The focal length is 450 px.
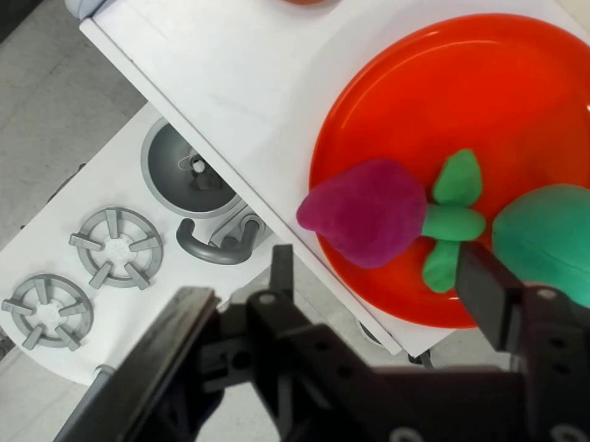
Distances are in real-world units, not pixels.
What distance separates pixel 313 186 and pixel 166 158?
1.573ft

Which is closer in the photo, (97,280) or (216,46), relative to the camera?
(216,46)

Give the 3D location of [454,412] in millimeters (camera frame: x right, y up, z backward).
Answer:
(30, -36, -84)

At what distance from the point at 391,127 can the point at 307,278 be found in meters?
0.974

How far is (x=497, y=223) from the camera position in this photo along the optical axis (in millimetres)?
253

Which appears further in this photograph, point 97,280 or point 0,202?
point 0,202

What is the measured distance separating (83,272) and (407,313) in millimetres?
602

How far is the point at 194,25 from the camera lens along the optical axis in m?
0.256

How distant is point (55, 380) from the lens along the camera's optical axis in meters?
1.337

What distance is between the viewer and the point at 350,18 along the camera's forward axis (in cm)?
24.9

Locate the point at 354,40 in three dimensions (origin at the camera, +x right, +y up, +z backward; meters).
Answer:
(0.033, 0.102, -0.253)

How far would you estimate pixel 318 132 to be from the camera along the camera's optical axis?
0.270 meters

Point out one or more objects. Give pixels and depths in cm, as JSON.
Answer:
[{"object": "orange plate", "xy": [429, 92], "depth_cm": 25.4}, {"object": "green ball", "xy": [565, 239], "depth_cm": 22.2}, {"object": "toy sink", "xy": [187, 172], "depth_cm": 70.8}, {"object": "purple toy", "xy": [368, 209], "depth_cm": 22.4}]

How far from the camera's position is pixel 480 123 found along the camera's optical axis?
0.850ft

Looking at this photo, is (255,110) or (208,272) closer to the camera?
(255,110)

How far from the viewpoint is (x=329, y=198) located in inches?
9.00

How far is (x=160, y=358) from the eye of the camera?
97mm

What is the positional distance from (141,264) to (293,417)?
0.656 m
